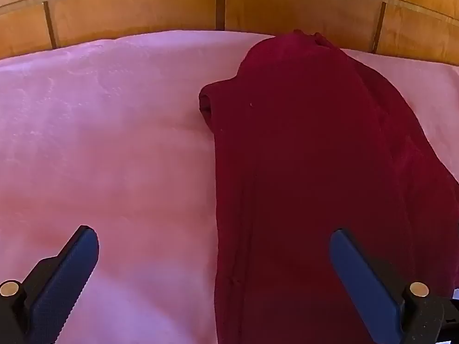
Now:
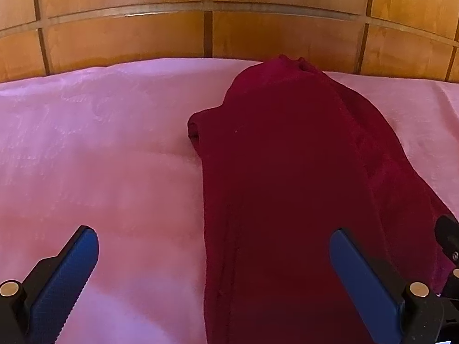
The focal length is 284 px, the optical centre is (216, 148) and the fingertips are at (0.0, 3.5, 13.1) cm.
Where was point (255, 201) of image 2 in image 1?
[269, 181]
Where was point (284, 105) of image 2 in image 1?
[299, 82]
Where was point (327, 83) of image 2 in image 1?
[344, 60]
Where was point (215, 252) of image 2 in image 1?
[228, 236]
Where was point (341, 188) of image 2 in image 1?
[359, 172]
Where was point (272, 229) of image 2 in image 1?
[286, 213]
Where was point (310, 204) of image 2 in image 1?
[326, 187]
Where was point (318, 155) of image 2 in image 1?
[334, 135]
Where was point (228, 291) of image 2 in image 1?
[242, 279]
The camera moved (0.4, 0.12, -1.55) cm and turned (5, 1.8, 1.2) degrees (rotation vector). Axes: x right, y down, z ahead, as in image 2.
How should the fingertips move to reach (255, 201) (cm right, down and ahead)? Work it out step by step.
Match in image 1: (269, 181)
Lens distortion: small
Without the rotation = (269, 181) rotated by (-5, -1.8, -1.2) degrees = (261, 205)
Disparity in x = 261 - 255 = 6 px, too small to triangulate
Depth ≈ 20.8 cm
Right of the camera = (x - centre x) * depth / focal length = (255 - 216) * 20.8 / 284 = 2.9 cm
Down from the camera = (y - centre y) * depth / focal length = (201 - 148) * 20.8 / 284 = 3.9 cm
From the fingertips = (right, down, depth) - fingertips = (2.9, 3.9, 20.8) - (0.0, 3.5, 13.1) = (2.9, 0.4, 7.7) cm
Between the fingers? no
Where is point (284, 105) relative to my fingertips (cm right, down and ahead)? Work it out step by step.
Match in image 1: (299, 82)
Lens distortion: small
Without the rotation = (299, 82) rotated by (-5, -1.8, -1.2) degrees = (287, 107)
Disparity in x = 287 - 284 = 3 px, too small to triangulate
Depth ≈ 28.5 cm
Right of the camera ≈ 7.0 cm
Down from the camera ≈ -4.4 cm
From the fingertips = (right, down, depth) - fingertips = (7.0, -4.4, 28.5) - (0.0, 3.5, 13.1) = (7.0, -7.9, 15.4) cm
Between the fingers? no
